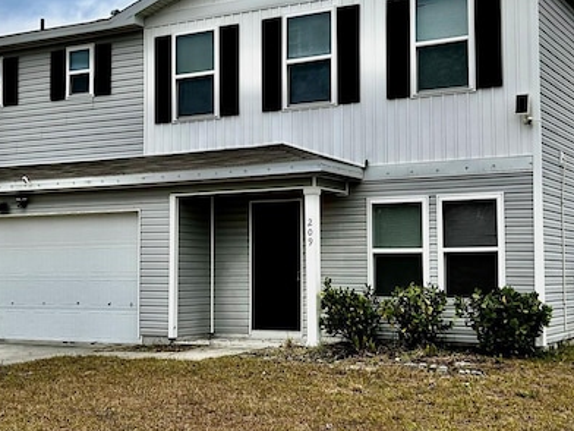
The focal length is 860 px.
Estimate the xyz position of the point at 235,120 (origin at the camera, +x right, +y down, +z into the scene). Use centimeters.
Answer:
(-85, -154, 1408)

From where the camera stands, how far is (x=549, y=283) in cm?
1214

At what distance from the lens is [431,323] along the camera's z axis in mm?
11850

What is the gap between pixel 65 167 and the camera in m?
15.1

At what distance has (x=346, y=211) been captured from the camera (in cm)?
1303

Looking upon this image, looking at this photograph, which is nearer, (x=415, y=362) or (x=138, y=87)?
(x=415, y=362)

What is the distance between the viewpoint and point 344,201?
1305 centimetres

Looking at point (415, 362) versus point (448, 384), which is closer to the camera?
point (448, 384)

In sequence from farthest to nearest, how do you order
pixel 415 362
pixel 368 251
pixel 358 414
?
pixel 368 251 > pixel 415 362 > pixel 358 414

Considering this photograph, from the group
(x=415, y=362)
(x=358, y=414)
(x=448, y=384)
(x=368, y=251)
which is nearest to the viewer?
(x=358, y=414)

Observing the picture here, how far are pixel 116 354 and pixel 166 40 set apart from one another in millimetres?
5580

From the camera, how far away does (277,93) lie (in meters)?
13.7

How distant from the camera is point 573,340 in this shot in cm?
1315

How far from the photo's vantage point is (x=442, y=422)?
7235 mm

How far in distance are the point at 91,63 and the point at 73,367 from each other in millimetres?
6754

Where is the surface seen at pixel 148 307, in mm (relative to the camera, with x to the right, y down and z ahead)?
(-2146, 1419, 13342)

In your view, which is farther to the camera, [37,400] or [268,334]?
[268,334]

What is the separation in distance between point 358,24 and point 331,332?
462 cm

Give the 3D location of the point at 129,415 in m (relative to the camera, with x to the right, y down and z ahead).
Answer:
(-1.37, 1.74, 7.50)

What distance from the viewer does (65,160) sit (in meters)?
15.7

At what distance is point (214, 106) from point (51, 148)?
3617 mm

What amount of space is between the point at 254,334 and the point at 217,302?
81 cm

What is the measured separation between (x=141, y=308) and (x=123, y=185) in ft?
6.35
